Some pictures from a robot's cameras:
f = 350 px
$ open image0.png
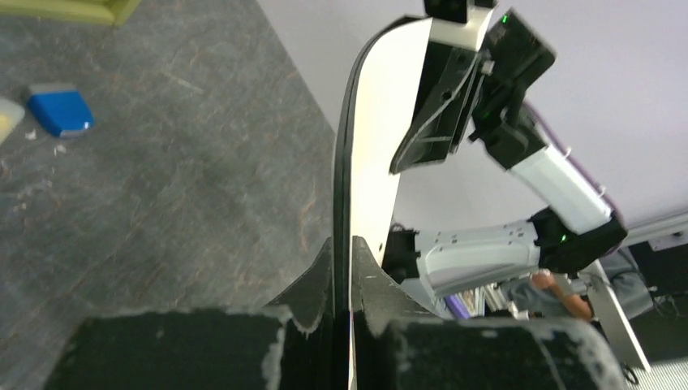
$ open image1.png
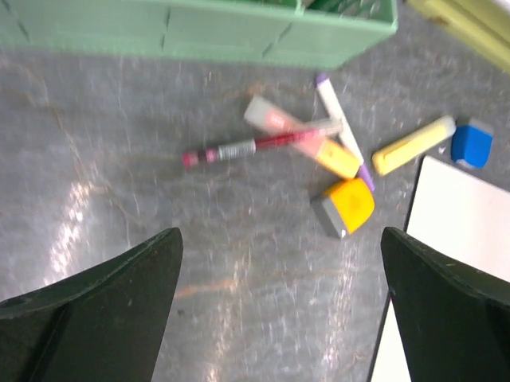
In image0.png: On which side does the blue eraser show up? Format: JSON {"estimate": "left"}
